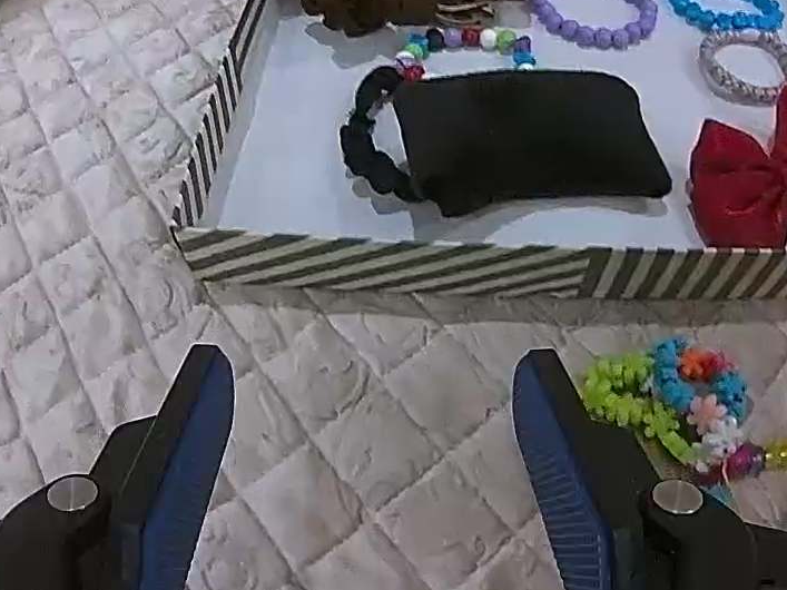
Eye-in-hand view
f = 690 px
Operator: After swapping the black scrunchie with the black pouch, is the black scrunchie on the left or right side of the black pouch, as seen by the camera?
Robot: Right
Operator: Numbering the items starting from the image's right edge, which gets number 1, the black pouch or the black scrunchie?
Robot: The black pouch
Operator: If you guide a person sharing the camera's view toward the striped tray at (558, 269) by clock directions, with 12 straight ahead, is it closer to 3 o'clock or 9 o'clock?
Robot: 3 o'clock
